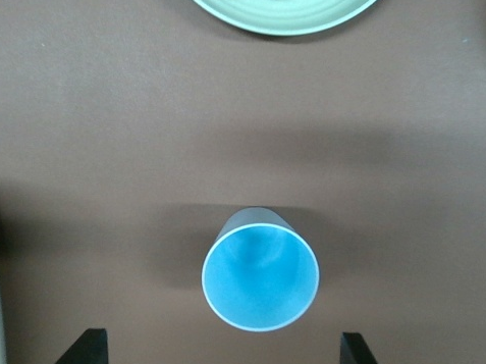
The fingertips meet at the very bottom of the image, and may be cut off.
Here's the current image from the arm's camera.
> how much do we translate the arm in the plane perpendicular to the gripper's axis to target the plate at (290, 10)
right: 4.0 centimetres, up: 19.3 centimetres
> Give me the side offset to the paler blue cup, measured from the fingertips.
right: 2.0 centimetres
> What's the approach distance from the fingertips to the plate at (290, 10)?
14.2 centimetres
